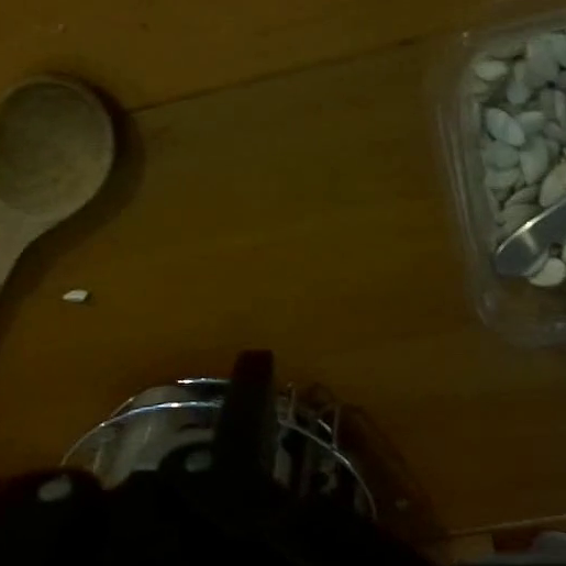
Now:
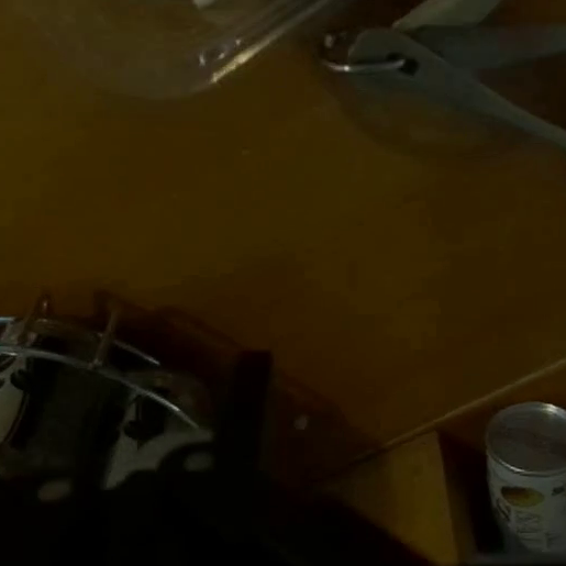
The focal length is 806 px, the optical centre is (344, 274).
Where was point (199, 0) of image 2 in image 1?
[536, 282]
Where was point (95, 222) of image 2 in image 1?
[343, 341]
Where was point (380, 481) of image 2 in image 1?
[446, 561]
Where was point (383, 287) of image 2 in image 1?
[505, 435]
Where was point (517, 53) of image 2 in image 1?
out of view
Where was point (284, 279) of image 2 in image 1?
[445, 412]
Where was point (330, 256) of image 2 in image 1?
[483, 407]
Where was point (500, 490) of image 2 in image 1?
out of view
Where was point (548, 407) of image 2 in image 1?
out of view
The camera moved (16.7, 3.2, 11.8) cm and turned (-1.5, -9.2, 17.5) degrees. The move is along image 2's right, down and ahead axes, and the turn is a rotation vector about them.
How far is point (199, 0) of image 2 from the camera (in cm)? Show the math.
In image 1: (536, 282)
Lens distortion: small
With the camera's turn undone = (536, 282) rotated by (1.5, 9.2, -17.5) degrees = (667, 179)
Disparity in x = 667 − 199 = 468 px
Pixels from centre = 667 − 344 = 323 px
Depth = (focal length × move right − pixels from centre × move ahead) ÷ disparity = (806 × 16.7 − 323 × 11.8) ÷ 468 = (13460.2 − 3811.4) ÷ 468 = 9648.8 ÷ 468 = 20.6 cm
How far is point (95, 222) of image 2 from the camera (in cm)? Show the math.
In image 1: (343, 341)
Lens distortion: small
With the camera's turn undone = (343, 341) rotated by (1.5, 9.2, -17.5) degrees = (489, 298)
Disparity in x = 489 − 95 = 394 px
Pixels from centre = 489 − 344 = 145 px
Depth = (focal length × move right − pixels from centre × move ahead) ÷ disparity = (806 × 16.7 − 145 × 11.8) ÷ 394 = (13460.2 − 1711) ÷ 394 = 11749.2 ÷ 394 = 29.8 cm
